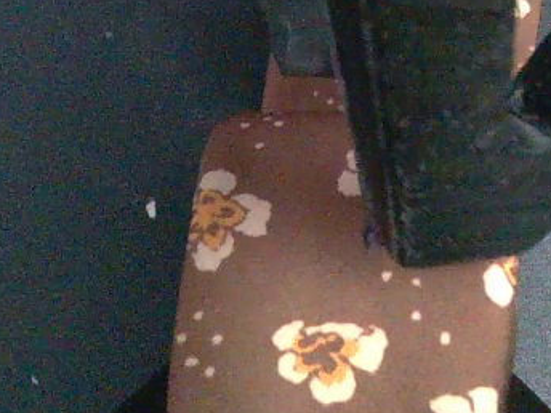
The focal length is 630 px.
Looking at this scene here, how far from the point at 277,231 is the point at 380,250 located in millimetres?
11

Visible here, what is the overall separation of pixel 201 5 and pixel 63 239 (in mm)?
46

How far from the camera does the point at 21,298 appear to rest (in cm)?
10.6

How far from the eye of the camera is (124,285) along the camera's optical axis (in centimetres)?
10.5

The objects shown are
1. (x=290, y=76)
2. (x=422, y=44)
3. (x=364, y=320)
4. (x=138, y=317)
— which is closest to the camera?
(x=422, y=44)

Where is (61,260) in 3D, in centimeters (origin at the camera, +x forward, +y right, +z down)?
(10.6, -3.4, 0.8)

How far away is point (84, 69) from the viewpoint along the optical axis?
0.110 metres

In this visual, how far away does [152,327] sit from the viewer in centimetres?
10.4

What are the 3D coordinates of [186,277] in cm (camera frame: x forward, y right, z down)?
(6.6, -0.9, 0.7)

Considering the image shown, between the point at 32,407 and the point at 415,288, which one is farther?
the point at 32,407

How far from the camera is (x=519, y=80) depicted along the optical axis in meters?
0.052

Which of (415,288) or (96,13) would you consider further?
(96,13)

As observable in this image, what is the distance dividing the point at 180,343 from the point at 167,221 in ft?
0.140

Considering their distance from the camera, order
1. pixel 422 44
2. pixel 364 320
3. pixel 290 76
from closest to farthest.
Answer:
pixel 422 44 < pixel 364 320 < pixel 290 76

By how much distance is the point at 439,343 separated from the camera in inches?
2.40

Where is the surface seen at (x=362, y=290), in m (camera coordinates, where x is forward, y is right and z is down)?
(0.062, 0.009, 0.008)

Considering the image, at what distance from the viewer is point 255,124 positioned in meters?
0.073

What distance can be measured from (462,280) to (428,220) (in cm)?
1.1

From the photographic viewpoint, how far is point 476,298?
0.062 metres

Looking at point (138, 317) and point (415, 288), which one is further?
point (138, 317)

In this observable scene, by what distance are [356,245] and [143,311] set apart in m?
0.051

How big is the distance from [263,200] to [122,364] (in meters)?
0.049

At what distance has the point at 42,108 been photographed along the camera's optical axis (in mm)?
109
